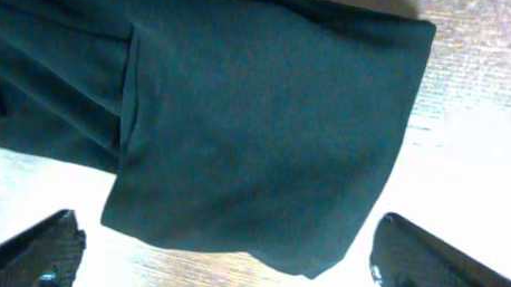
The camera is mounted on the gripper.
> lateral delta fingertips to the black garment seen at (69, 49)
Left: 3.6 inches
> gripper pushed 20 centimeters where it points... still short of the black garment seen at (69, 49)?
Nope
